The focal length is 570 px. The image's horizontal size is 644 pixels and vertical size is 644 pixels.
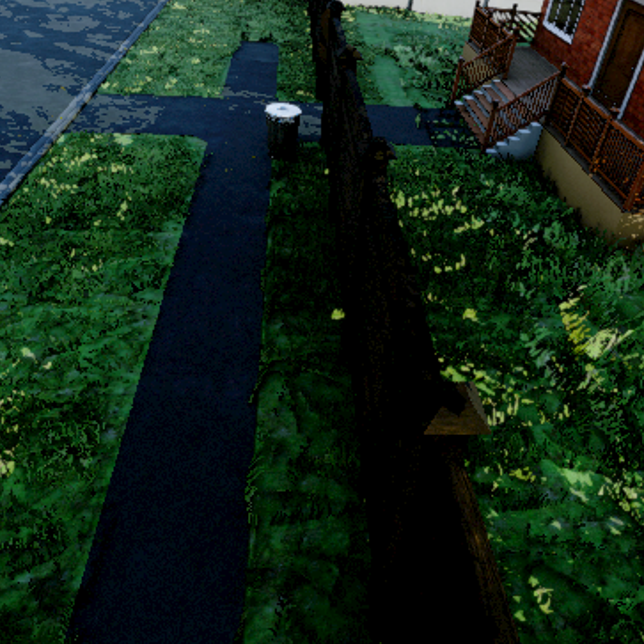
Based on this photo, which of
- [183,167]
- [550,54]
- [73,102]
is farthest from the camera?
[550,54]

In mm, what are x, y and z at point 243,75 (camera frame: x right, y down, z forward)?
(-1961, -6334, 14358)

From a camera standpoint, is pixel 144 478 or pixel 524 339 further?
pixel 524 339

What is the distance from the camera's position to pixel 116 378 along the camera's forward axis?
6.28 metres

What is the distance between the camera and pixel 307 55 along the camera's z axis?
16.2 metres

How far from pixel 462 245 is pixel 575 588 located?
5.12 m

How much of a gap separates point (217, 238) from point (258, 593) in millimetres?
5220

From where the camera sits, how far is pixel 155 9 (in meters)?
19.3

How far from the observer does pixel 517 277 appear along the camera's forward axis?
8.06 m

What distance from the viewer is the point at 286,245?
331 inches

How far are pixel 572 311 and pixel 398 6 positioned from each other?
19613mm

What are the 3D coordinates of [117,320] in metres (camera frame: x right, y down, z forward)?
(-2.38, -0.04, 6.88)

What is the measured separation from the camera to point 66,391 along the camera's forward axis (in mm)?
6122

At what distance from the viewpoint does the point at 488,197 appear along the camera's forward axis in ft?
32.3

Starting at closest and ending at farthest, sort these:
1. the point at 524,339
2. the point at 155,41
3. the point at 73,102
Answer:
the point at 524,339
the point at 73,102
the point at 155,41

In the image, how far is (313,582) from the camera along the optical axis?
4.70 metres

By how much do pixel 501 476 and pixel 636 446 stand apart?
1.56 meters

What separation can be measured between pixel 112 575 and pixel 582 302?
643 cm

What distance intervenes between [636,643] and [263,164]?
352 inches

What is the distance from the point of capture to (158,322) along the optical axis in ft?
22.9

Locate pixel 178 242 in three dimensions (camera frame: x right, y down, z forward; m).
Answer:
(-2.06, -1.18, 8.34)

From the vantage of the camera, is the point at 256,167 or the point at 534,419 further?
the point at 256,167

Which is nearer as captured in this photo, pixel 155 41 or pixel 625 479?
pixel 625 479
